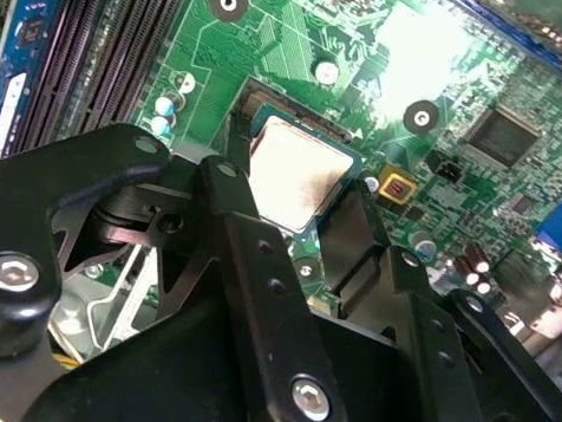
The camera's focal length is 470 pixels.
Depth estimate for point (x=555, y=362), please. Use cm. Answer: 14.7cm
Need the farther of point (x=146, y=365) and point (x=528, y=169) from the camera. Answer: point (x=528, y=169)
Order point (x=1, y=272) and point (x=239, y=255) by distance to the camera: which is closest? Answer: point (x=1, y=272)
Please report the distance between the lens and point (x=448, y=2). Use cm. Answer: 14.5cm
